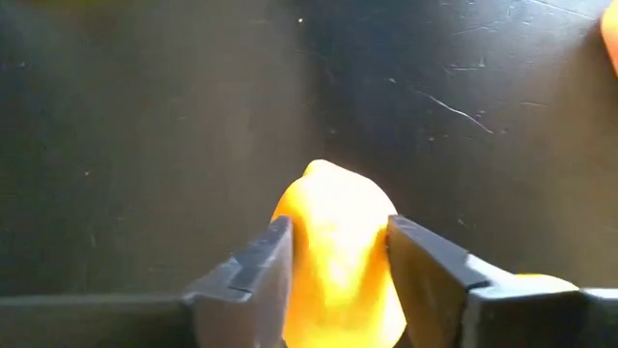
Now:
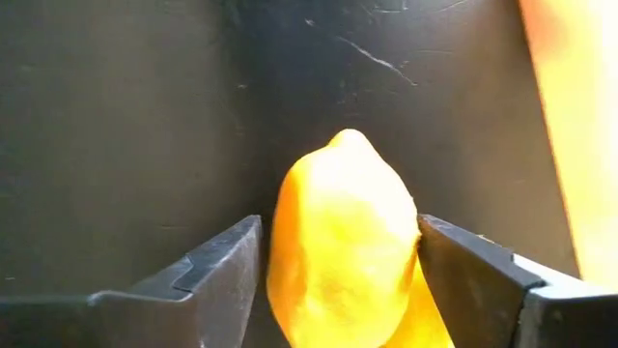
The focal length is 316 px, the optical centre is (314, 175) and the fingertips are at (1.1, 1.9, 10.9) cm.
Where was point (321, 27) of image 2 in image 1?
[402, 83]
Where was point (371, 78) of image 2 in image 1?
[447, 126]
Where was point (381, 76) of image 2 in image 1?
[457, 124]
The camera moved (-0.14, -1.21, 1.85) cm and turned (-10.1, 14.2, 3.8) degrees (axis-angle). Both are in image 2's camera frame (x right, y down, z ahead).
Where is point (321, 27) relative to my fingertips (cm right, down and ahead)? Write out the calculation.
In image 1: (402, 83)
Lens distortion: small
With the camera's turn undone = (402, 83) rotated by (10.1, -14.2, -3.8) degrees = (316, 20)
Parallax in y = 20 - 27 = -7 px, too small to triangulate
Depth: about 14.3 cm
Right of the camera = (x - centre x) * depth / focal length = (321 - 314) * 14.3 / 316 = 0.3 cm
Down from the camera = (y - centre y) * depth / focal length = (27 - 175) * 14.3 / 316 = -6.7 cm
From the fingertips = (right, down, depth) - fingertips = (0.3, -6.7, 14.3) - (1.1, 1.9, 10.9) = (-0.8, -8.6, 3.4) cm
Is that point where the fingertips would close? no
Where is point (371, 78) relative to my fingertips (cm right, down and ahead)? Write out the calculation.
In image 1: (447, 126)
Lens distortion: small
With the camera's turn undone = (447, 126) rotated by (10.1, -14.2, -3.8) degrees = (360, 66)
Parallax in y = 66 - 78 = -12 px
Pixels from centre = 66 - 175 = -109 px
Depth = (focal length * move down - pixels from centre * move ahead) / parallax = (316 * (-1.21) - (-109) * 1.85) / (-12) = (-382.36 - (-201.65)) / (-12) = -180.71 / (-12) = 15.1 cm
Right of the camera = (x - centre x) * depth / focal length = (371 - 314) * 15.1 / 316 = 2.7 cm
Down from the camera = (y - centre y) * depth / focal length = (78 - 175) * 15.1 / 316 = -4.6 cm
From the fingertips = (right, down, depth) - fingertips = (2.7, -4.6, 15.1) - (1.1, 1.9, 10.9) = (1.6, -6.5, 4.2) cm
Is that point where the fingertips would close? no
